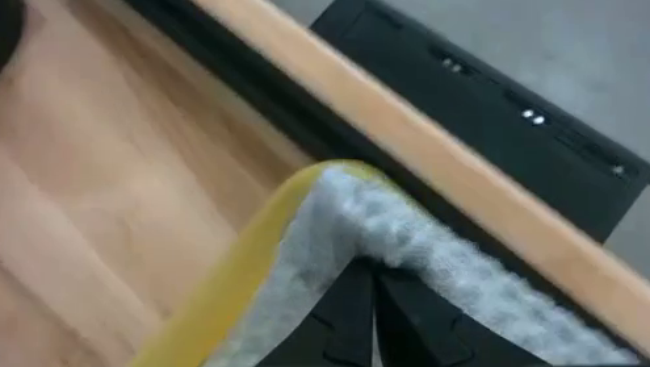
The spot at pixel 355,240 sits 101 mm from the camera.
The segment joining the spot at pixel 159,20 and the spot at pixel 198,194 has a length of 85 mm.
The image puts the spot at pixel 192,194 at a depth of 191 mm.
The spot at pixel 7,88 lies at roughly 225 mm from the camera.
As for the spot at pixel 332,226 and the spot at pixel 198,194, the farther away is the spot at pixel 198,194.
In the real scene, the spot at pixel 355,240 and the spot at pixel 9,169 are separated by 200 mm, point to point.
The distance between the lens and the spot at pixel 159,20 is 206 mm.
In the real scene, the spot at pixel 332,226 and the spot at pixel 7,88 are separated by 212 mm, point to point.
